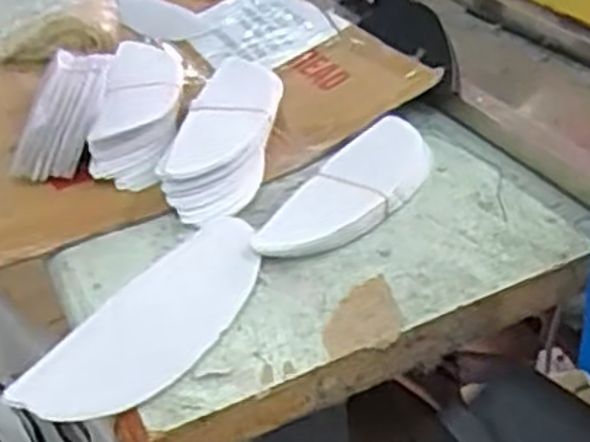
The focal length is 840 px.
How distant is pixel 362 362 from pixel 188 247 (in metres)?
0.188

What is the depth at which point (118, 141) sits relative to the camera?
77.1cm

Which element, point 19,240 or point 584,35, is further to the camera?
point 584,35

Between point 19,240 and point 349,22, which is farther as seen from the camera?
point 349,22

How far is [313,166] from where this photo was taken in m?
0.771

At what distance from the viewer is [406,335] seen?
23.39 inches

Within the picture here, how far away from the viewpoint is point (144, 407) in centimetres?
55.6

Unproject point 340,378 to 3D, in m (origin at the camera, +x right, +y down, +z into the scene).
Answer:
(0.032, 0.109, 0.584)

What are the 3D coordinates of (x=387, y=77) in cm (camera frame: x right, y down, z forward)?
(9.4, -14.7, 85.8)

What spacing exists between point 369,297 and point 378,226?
84 millimetres

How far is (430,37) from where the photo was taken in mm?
851

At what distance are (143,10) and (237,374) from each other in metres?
0.716

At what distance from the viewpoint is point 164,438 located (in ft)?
1.775

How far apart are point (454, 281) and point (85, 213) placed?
33.1 centimetres

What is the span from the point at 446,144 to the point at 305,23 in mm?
287

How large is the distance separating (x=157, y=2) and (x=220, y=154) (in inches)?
20.33

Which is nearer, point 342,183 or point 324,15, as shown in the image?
point 342,183

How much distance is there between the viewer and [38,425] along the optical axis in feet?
2.656

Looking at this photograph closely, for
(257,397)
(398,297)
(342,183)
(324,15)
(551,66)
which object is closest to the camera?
(257,397)

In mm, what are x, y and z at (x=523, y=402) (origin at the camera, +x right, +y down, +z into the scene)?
(85, 68, 313)

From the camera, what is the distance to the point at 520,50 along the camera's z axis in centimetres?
92.7

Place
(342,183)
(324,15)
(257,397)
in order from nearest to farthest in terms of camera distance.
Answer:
(257,397) → (342,183) → (324,15)

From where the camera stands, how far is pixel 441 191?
0.741 metres
